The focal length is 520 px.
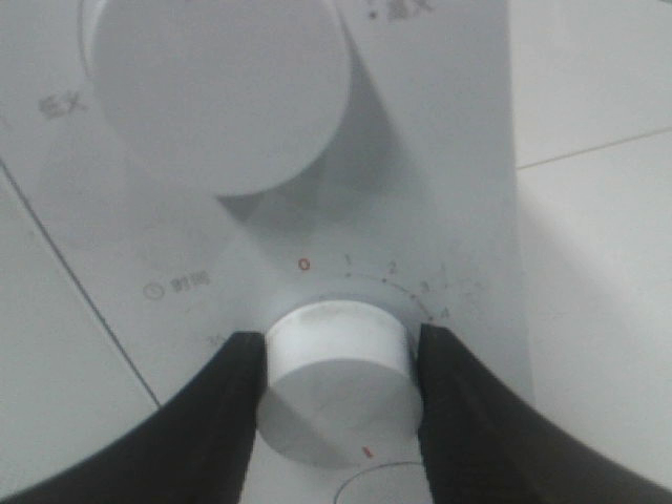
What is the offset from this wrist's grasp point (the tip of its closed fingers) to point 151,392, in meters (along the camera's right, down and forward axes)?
(-0.045, 0.008, 0.008)

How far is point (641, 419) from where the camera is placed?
0.209 m

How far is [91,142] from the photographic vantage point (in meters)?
0.097

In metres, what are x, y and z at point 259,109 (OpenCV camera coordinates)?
(-0.011, -0.018, 0.079)

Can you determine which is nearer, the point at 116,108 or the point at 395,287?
the point at 116,108

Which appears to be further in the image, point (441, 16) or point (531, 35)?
point (531, 35)

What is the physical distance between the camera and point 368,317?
4.48 inches

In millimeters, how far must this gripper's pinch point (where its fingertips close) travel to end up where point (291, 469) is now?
42

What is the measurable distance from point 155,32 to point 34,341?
83 millimetres

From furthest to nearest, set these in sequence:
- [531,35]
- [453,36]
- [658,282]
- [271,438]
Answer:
[531,35], [658,282], [271,438], [453,36]

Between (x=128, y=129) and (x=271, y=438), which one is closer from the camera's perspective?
(x=128, y=129)

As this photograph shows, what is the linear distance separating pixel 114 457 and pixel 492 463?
5.0 cm

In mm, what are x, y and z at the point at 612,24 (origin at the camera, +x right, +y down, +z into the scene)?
(314, -235, 601)

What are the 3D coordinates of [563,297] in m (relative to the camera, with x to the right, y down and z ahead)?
(0.119, 0.035, 0.276)

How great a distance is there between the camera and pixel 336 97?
0.259 ft

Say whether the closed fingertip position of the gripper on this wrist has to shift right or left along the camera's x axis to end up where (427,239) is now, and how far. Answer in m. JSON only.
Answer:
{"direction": "right", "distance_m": 0.020}

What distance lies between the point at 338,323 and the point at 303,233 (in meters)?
0.021

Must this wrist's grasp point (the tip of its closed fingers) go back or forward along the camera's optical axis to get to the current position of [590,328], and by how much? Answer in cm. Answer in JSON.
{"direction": "forward", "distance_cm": 13.4}

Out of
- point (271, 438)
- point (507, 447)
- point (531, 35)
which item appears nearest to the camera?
point (507, 447)

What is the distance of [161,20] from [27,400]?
104 mm

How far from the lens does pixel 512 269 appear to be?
0.119 metres

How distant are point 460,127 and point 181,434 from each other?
0.072 metres

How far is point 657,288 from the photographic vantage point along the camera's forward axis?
0.263 metres

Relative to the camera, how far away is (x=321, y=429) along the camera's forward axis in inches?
4.48

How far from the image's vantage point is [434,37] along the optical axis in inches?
3.63

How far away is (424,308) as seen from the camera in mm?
122
